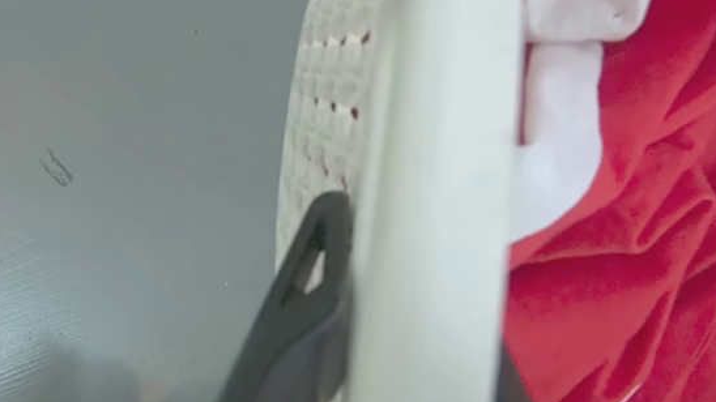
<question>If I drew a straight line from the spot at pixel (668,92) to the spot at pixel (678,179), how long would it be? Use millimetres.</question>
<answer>22 millimetres</answer>
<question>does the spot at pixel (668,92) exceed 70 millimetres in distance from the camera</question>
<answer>Yes</answer>
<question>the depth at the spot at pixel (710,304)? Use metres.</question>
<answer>0.179 metres</answer>
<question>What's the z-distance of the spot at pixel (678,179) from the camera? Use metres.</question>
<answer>0.135 metres</answer>
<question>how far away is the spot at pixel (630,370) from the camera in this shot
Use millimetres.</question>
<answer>159 millimetres</answer>
